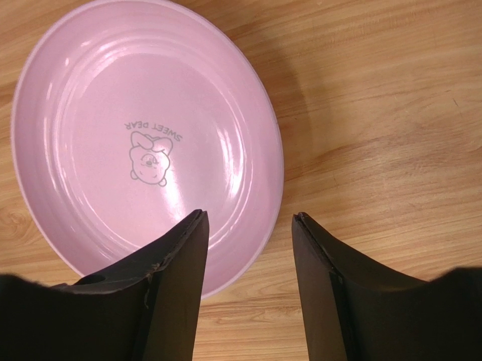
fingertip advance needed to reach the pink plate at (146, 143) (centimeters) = 8
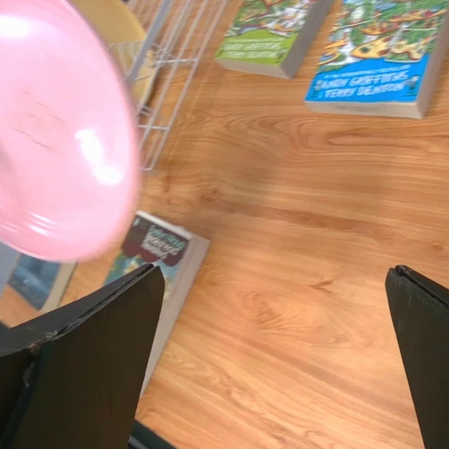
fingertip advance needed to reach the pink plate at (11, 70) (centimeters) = 18
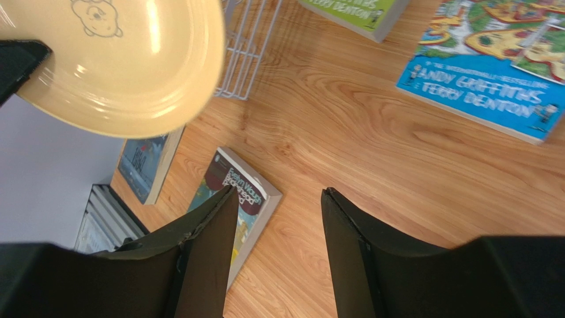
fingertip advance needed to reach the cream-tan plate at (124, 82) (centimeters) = 12
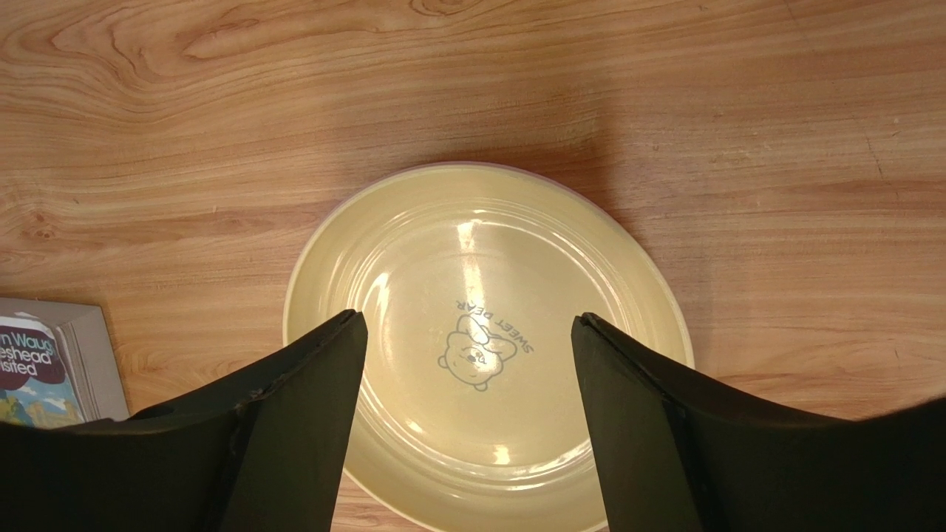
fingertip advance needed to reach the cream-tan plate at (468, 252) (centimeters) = 7
